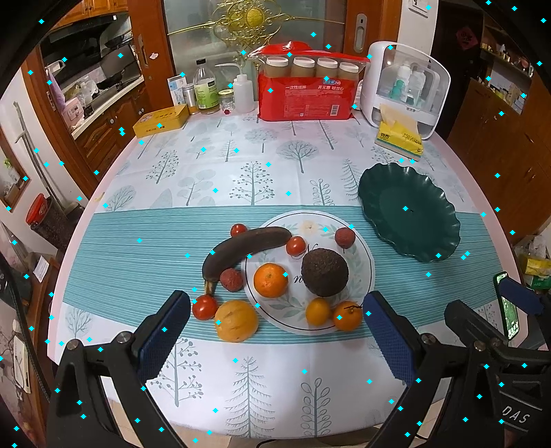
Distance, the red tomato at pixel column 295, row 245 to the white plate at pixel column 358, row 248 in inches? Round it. 4
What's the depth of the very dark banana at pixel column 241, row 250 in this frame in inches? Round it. 11
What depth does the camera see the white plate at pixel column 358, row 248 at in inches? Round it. 13
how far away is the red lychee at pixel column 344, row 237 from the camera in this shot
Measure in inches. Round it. 12
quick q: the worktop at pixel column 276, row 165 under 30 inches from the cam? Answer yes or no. Yes.
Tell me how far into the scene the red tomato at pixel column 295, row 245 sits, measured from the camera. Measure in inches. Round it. 12
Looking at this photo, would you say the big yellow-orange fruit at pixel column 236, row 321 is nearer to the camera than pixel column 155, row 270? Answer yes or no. Yes.
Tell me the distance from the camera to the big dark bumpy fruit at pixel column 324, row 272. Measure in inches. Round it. 10
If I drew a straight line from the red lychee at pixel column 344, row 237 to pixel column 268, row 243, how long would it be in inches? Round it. 4
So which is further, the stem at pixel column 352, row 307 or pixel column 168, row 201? pixel column 168, row 201
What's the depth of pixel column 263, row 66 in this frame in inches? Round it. 16
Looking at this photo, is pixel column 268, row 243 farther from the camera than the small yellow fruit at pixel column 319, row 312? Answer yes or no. Yes.
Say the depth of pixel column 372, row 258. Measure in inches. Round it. 12
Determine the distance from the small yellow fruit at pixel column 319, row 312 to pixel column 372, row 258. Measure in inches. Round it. 5
